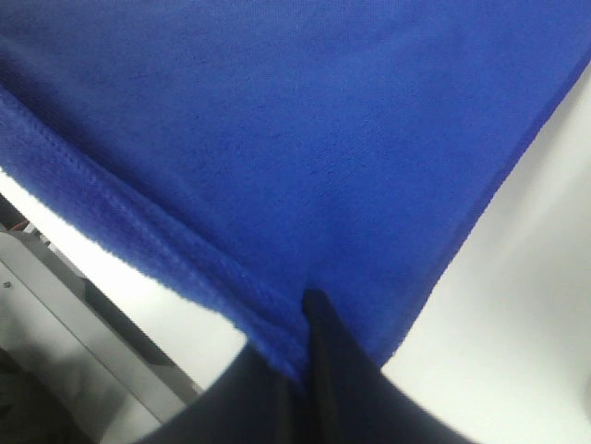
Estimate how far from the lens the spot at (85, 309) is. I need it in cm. 61.8 cm.
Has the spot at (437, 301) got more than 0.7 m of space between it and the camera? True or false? False.
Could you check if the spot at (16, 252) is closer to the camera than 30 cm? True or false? False.
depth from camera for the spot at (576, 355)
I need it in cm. 33.3 cm.
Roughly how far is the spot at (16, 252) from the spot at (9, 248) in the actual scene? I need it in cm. 1.2 cm.
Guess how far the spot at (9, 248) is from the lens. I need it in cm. 66.1 cm.
